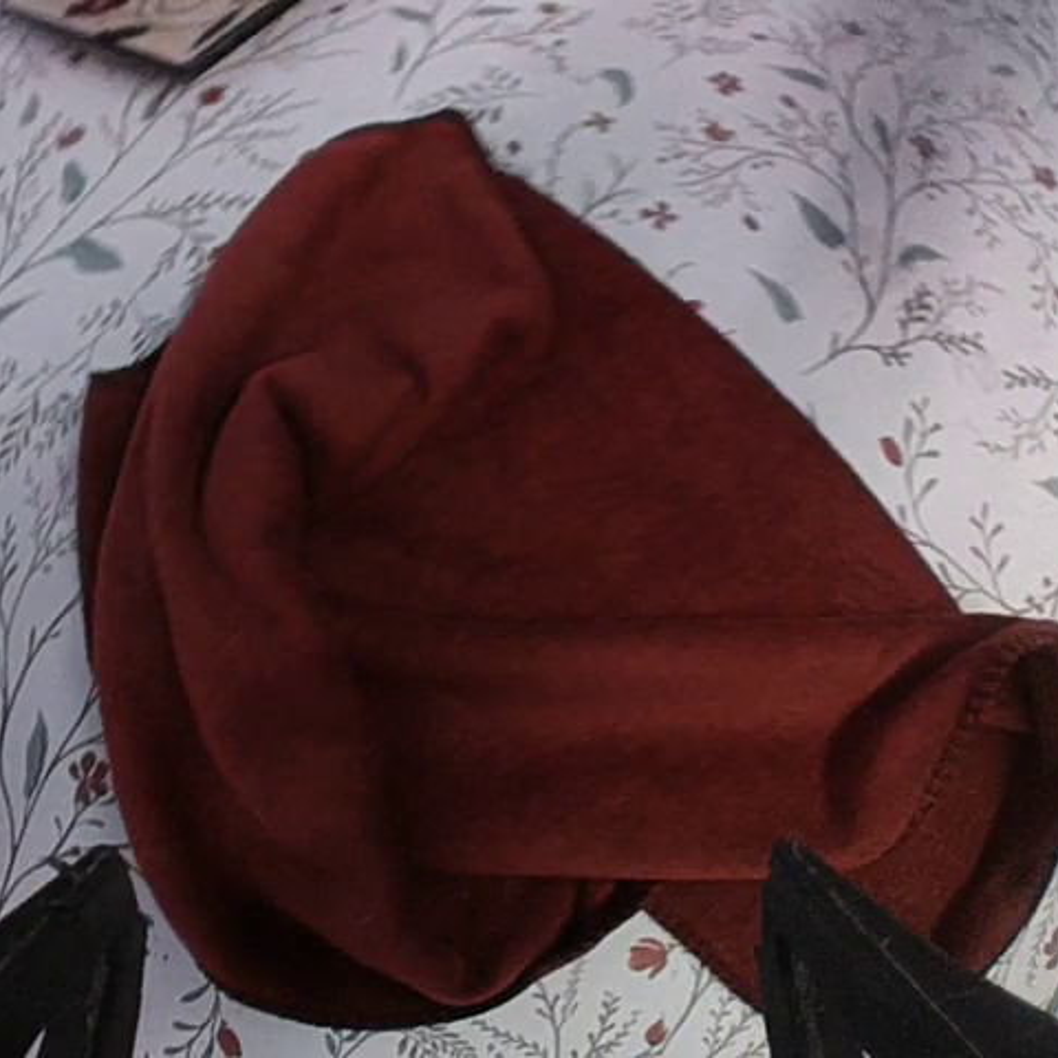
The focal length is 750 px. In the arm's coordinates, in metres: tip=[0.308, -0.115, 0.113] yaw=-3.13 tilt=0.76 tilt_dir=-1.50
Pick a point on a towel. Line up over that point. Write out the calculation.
Towel: at (501, 618)
Where the gripper would land: (471, 830)
Offset right in the image: about 0.009 m
Offset up in the image: about 0.057 m
Image right, in the arm's axes = (cos(yaw), sin(yaw)) = (cos(-3.13), sin(-3.13)) = (-1.000, -0.012)
Image up, in the arm's axes = (-sin(yaw), cos(yaw)) = (0.012, -1.000)
Move = offset right * image right + offset up * image up = 0.009 * (-1.000, -0.012) + 0.057 * (0.012, -1.000) = (-0.008, -0.057) m
Target = tip + move = (0.308, -0.115) + (-0.008, -0.057) = (0.300, -0.172) m
Distance to move = sqrt((-0.008)^2 + (-0.057)^2) = 0.058 m
Lined up before moving (within 0.02 m)? 0.058 >= 0.02, so no
